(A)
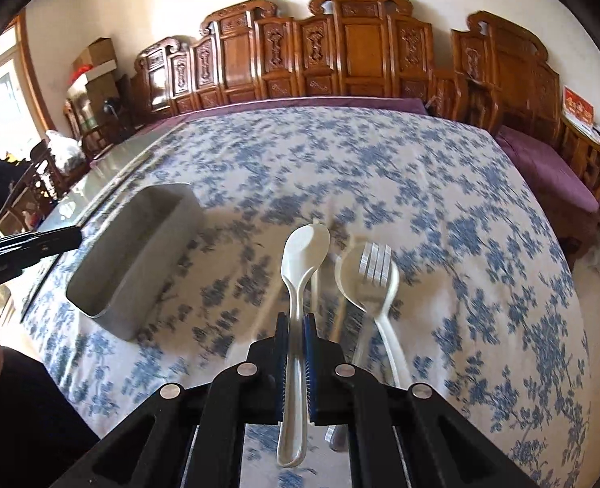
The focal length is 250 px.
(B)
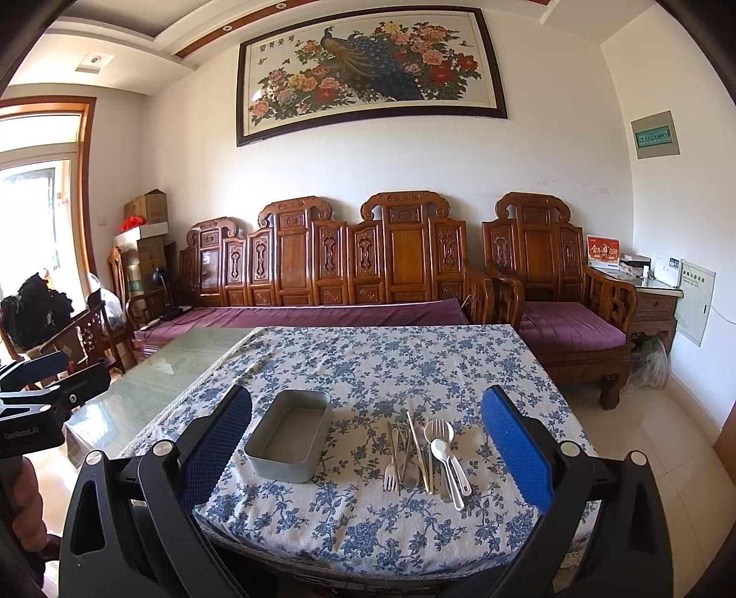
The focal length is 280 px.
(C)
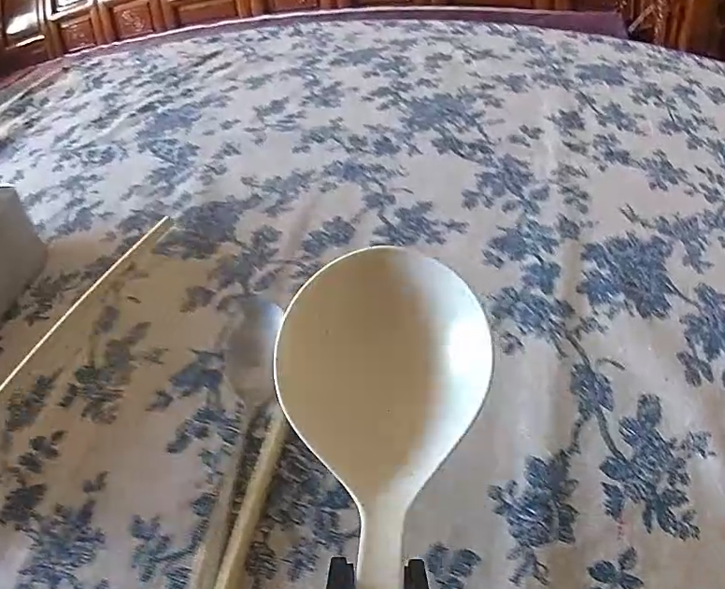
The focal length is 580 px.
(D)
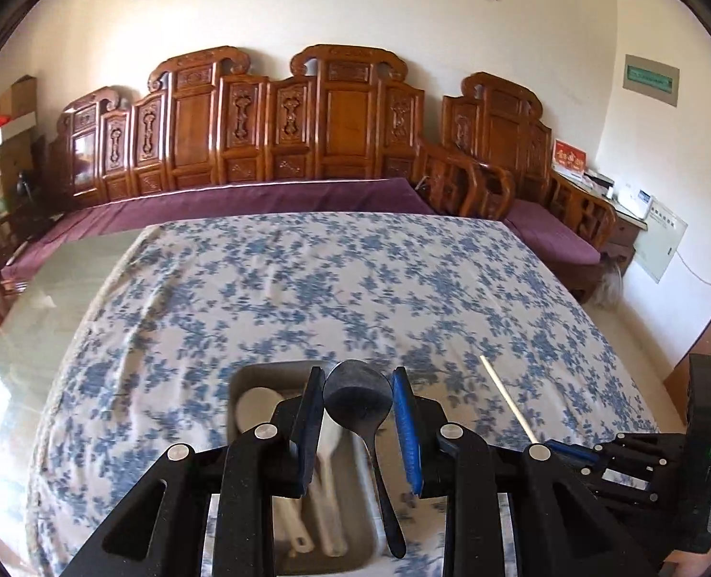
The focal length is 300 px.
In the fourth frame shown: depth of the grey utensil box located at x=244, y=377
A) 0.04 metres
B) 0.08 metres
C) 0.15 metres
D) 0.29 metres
D)
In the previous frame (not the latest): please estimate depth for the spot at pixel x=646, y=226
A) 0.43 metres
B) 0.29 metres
B)
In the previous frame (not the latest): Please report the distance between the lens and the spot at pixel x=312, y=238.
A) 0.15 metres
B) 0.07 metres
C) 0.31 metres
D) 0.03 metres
C)
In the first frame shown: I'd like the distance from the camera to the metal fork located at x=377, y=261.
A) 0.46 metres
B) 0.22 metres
B)
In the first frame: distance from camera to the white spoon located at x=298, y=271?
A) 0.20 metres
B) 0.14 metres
B)
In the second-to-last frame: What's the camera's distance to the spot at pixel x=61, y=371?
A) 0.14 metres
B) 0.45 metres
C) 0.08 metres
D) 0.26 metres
D)
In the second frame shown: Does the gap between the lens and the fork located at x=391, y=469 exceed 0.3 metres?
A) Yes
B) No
A)
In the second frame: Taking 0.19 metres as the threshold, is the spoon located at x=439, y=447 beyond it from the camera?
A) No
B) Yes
B)
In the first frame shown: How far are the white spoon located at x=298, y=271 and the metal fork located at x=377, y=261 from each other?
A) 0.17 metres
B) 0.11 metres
B)
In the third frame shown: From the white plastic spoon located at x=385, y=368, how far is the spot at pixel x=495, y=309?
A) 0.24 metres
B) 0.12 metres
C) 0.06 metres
B)
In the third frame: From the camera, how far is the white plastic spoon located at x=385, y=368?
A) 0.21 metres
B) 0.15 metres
B)
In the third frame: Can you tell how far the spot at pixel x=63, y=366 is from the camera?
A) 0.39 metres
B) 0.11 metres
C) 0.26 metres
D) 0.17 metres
C)
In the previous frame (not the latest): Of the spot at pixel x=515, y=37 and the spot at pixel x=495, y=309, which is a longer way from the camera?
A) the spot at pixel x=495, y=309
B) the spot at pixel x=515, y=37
B)
